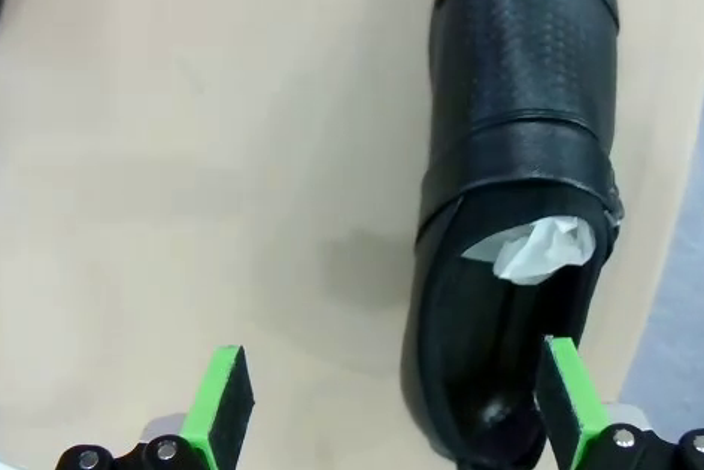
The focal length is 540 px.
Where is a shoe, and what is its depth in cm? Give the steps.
Pixel: (524, 32)
Opposite edges: (430, 157), (611, 173)
Size in the image = √((611 − 430)² + (173 − 157)²) = 182 px
Physical size ≈ 6.6 cm
Distance = focal length × physical size / size in the image = 540 × 6.6 / 182 = 19.6 cm
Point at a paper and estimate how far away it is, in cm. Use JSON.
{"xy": [527, 252], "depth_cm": 18.5}
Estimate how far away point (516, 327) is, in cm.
23.1
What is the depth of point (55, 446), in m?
0.295
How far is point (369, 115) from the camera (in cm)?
25.6
